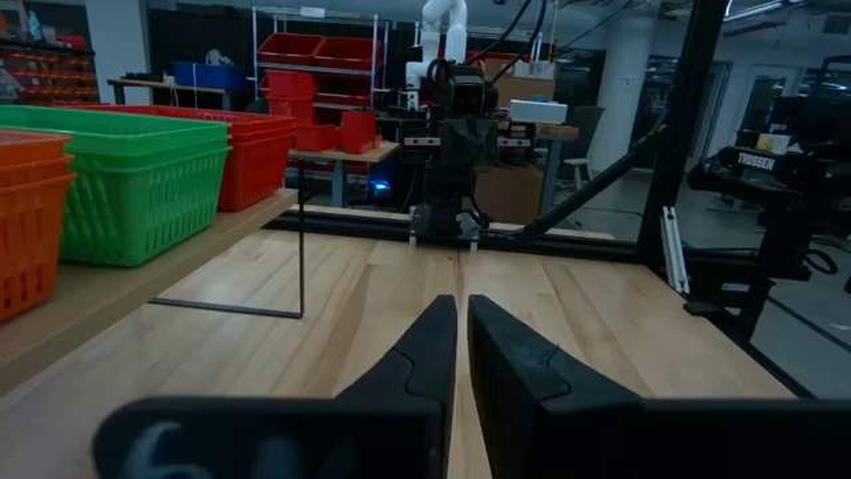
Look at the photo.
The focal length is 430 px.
Prompt: Give the distance from the end effector fingertips to the orange basket @ 31,200.
1. 64.9 cm
2. 34.8 cm
3. 18.6 cm
Response: 3

